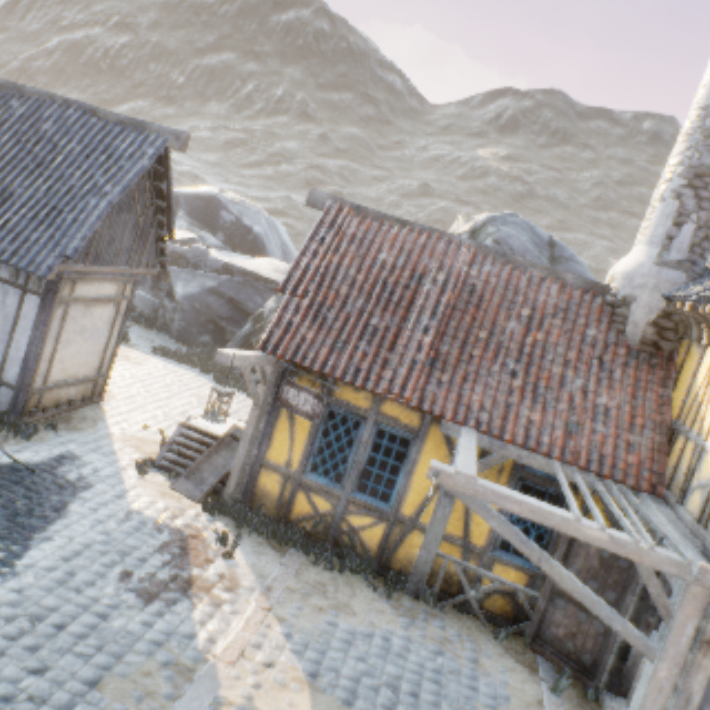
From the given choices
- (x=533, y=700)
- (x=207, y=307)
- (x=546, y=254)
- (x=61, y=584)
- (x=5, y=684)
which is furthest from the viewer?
(x=207, y=307)

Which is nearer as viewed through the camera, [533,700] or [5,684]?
[5,684]

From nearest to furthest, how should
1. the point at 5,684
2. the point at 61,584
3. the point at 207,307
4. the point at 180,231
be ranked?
the point at 5,684 < the point at 61,584 < the point at 207,307 < the point at 180,231

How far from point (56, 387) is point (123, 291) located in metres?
2.49

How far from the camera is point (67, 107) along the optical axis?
44.8ft

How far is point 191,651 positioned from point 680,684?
219 inches

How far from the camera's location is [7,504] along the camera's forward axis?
1013 centimetres

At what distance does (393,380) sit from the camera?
11609 mm

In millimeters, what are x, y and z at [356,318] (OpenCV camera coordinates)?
(-22, -684, 12380)

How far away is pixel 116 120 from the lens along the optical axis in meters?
13.5

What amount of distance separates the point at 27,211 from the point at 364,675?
30.6 feet

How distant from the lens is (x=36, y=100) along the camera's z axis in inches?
541

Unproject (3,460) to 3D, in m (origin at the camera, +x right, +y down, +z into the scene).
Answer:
(-5.75, 1.68, 11.38)

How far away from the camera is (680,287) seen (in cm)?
1222

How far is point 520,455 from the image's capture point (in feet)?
37.3

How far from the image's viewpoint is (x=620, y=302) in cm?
1279

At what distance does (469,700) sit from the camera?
380 inches

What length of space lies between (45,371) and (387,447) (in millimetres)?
6564

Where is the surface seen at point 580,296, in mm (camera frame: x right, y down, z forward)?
(4019, -1120, 13072)

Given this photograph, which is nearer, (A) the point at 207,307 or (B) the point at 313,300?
(B) the point at 313,300

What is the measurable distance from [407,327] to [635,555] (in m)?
5.31

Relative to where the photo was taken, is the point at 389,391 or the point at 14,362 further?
the point at 14,362

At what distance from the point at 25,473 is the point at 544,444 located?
818 cm
